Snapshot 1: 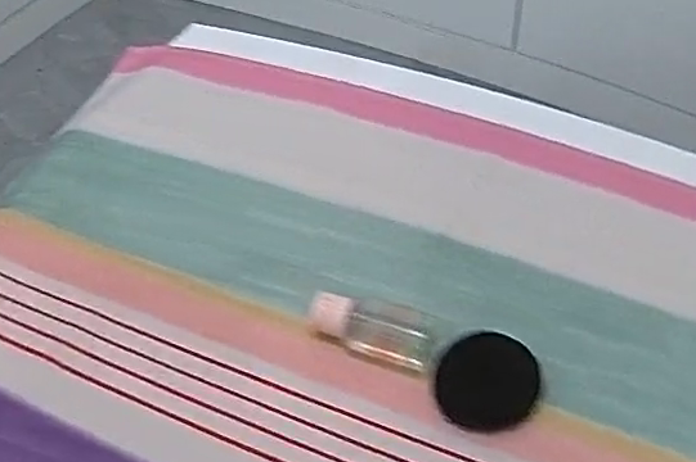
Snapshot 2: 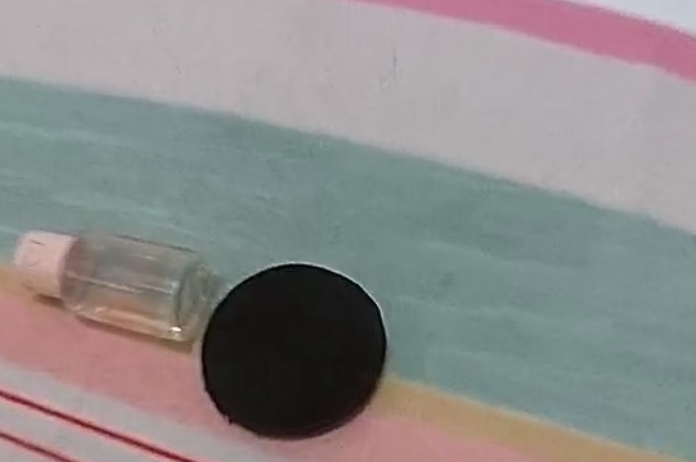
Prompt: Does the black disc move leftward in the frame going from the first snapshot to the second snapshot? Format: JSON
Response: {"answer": "yes"}

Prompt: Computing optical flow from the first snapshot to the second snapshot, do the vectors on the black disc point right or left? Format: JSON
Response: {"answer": "left"}

